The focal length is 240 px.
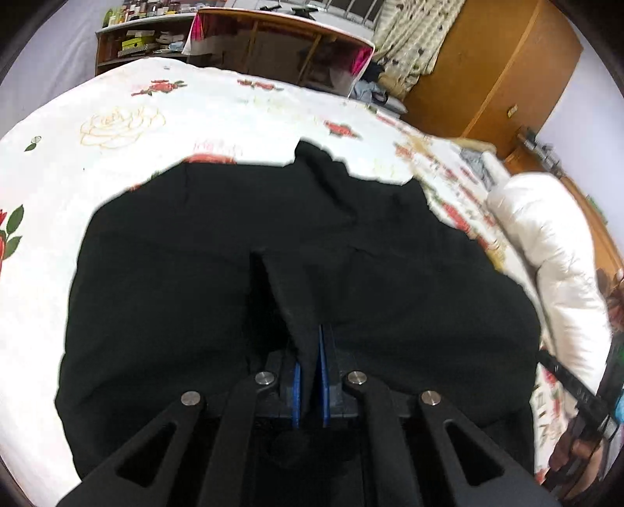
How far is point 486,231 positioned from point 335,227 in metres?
0.559

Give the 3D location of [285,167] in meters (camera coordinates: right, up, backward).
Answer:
(-0.026, 0.113, -0.253)

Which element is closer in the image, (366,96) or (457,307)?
(457,307)

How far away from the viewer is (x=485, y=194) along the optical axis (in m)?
0.790

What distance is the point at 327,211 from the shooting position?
0.241 metres

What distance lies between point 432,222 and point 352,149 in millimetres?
275

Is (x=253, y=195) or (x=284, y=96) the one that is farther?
(x=284, y=96)

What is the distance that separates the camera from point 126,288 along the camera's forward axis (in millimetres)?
109

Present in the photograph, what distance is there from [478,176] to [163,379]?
1.300 metres

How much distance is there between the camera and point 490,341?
0.158m

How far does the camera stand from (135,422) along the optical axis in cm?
8.0

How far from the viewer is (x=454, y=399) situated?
121 mm

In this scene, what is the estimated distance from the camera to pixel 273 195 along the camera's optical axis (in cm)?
22.2

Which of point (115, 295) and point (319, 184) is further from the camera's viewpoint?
point (319, 184)

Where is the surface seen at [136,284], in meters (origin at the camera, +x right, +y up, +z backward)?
(-0.100, -0.010, -0.113)

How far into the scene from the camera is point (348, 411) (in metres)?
0.063

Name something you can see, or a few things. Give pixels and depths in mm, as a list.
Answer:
- black garment (273,241): 188 mm

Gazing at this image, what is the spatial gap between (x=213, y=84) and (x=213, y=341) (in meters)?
0.713
